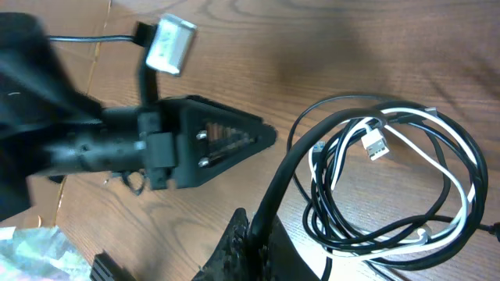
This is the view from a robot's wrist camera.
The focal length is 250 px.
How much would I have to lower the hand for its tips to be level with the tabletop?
Around 26.5 cm
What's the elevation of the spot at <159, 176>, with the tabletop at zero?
Around 23.2 cm
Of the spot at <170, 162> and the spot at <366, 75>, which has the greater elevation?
The spot at <170, 162>
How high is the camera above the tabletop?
Around 34.6 cm
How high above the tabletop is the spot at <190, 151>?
Around 22.2 cm
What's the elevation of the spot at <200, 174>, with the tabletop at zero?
Around 21.2 cm
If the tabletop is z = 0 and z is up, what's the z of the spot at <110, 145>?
Around 25.2 cm
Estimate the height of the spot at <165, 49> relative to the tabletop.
Around 23.9 cm
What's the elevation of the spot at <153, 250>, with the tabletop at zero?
Around 0.0 cm
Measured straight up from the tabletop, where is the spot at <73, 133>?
Around 27.1 cm
